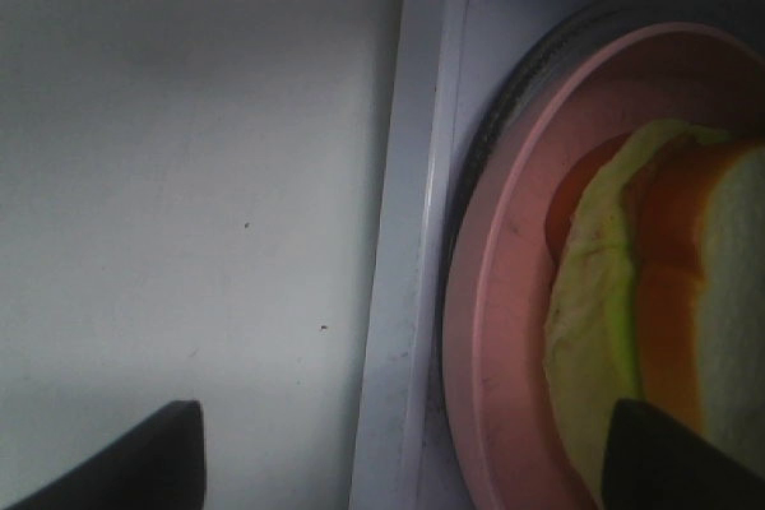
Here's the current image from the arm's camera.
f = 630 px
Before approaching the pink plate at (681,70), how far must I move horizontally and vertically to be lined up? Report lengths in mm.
98 millimetres to the right / 61 millimetres up

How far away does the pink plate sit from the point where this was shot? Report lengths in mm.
225 millimetres

